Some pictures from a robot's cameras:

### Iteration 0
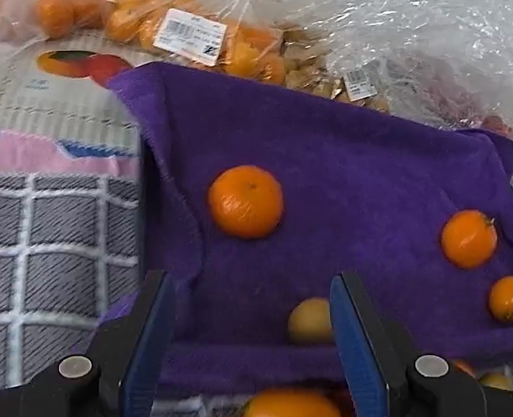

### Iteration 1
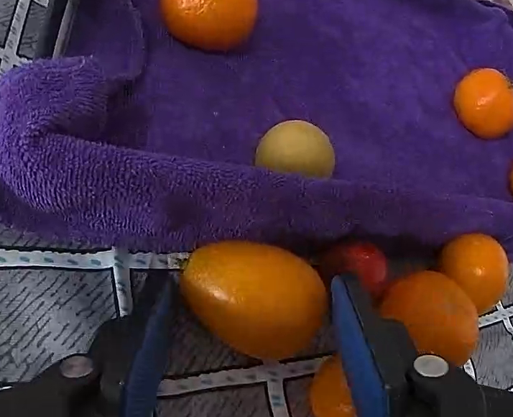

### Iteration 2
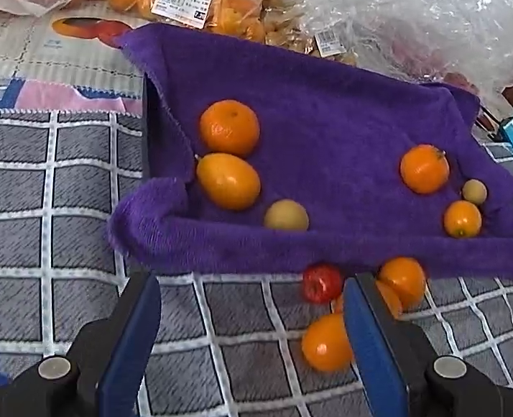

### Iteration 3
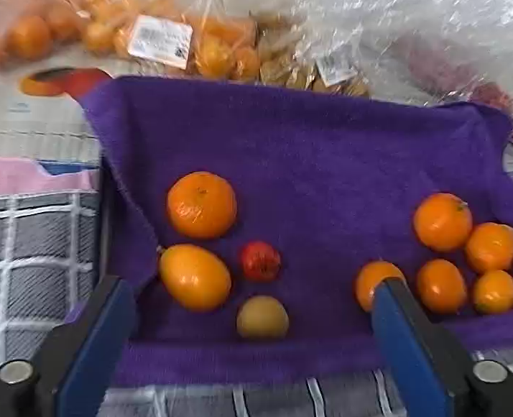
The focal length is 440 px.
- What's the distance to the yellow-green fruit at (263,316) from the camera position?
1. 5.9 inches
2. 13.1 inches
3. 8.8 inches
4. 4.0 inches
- 3
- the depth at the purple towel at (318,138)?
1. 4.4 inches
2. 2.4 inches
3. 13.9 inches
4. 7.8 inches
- 3
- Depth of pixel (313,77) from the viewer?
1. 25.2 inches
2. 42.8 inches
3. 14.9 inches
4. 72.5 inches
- 3
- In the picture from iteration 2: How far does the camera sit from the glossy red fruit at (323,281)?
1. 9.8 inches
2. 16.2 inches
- 1
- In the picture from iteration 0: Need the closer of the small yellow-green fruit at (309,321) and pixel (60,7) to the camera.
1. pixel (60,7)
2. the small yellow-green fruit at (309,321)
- 2
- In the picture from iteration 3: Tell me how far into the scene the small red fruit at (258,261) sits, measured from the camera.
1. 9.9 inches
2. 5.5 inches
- 1
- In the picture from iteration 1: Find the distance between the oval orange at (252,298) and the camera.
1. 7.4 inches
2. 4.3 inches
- 2
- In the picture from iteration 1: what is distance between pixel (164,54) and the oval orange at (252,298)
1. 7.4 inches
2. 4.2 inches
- 2
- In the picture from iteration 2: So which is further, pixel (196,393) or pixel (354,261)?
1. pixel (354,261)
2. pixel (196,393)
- 1
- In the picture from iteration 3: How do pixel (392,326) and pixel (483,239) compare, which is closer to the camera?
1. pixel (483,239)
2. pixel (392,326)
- 2
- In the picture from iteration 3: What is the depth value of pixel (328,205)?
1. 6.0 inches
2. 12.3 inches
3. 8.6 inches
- 2
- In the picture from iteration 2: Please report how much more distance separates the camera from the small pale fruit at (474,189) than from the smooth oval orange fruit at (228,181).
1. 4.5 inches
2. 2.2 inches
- 1
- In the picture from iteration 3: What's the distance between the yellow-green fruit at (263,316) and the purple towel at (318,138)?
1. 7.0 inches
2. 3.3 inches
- 1
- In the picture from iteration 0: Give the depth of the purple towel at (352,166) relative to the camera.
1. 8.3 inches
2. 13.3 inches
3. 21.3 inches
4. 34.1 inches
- 2
